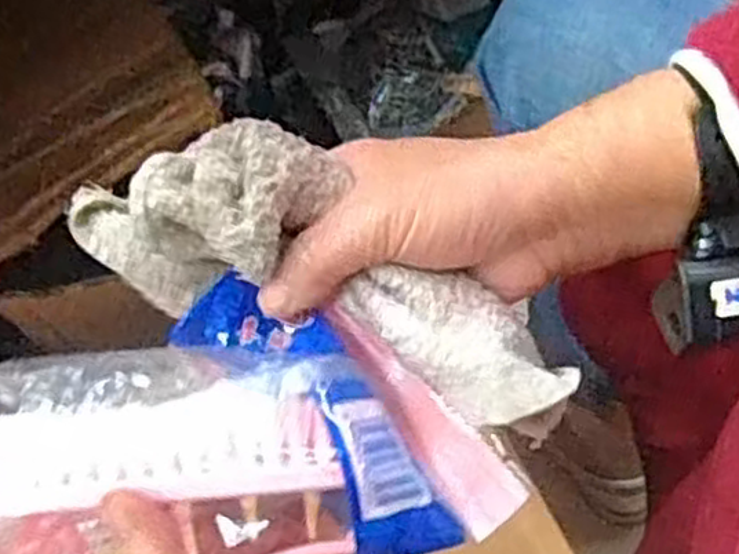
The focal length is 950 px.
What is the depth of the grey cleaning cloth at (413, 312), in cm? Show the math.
Edges: (71, 196), (580, 381)
Physical size: about 19.5 cm
Size in the image = sqrt((580 - 71)^2 + (381 - 196)^2) = 542 px
Distance from the camera = focal length * physical size / size in the image = 950 * 19.5 / 542 = 34.2 cm
